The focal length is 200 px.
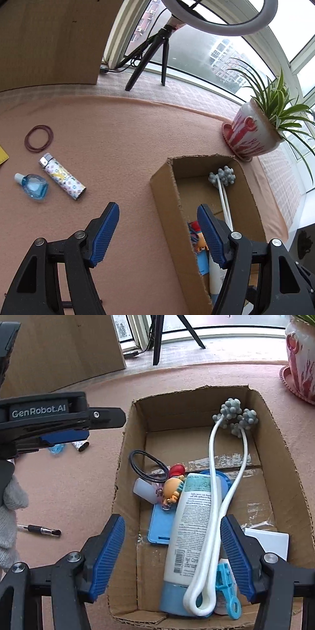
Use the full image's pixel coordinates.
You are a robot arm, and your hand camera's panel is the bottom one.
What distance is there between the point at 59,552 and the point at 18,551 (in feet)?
0.299

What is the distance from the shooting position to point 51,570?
0.068 m

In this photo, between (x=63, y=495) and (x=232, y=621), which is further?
(x=63, y=495)

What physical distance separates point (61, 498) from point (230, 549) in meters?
0.263

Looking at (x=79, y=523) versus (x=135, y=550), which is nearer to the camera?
(x=135, y=550)

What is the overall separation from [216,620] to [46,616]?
0.711ft

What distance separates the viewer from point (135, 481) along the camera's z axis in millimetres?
232

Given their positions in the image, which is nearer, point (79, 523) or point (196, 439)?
point (79, 523)

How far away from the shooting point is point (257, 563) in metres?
0.070

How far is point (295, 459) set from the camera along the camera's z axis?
0.739ft

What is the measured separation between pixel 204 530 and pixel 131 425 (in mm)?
151

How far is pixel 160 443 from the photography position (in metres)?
0.283

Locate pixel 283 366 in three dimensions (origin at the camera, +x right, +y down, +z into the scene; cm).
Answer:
(28.2, -24.1, 34.2)

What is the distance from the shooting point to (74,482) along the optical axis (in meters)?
0.291

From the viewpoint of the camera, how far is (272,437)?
0.640ft

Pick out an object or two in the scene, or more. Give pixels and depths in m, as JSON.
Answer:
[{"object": "white lotion tube", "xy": [190, 533], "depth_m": 0.173}, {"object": "open cardboard box", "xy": [285, 468], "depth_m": 0.172}, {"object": "looped massager", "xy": [223, 501], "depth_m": 0.184}]

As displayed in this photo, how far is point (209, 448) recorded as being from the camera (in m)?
0.209

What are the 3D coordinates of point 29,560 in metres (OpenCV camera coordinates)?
(-0.193, 0.132, 0.234)
